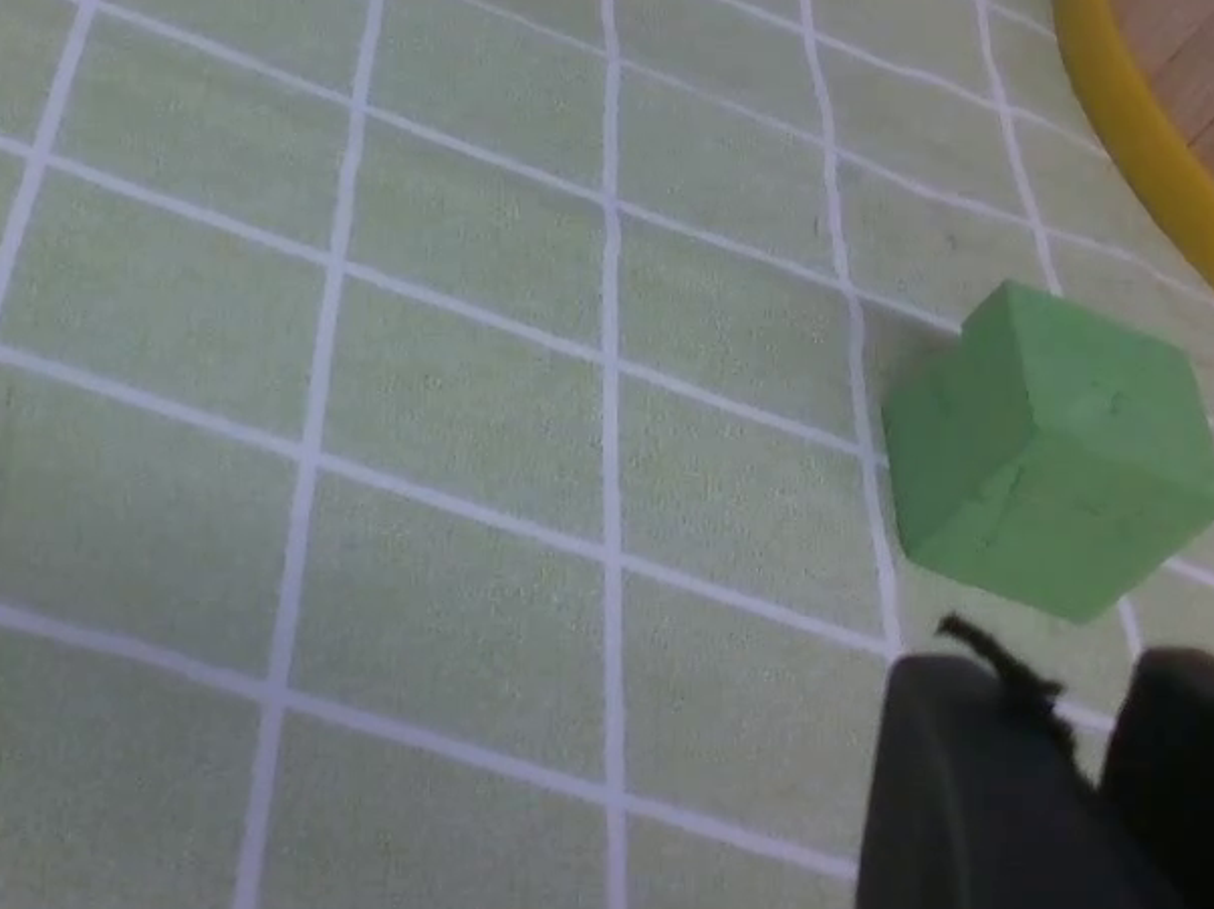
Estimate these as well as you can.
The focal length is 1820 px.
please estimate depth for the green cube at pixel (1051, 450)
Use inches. 10.8
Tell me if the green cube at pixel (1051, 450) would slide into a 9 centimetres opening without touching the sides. yes
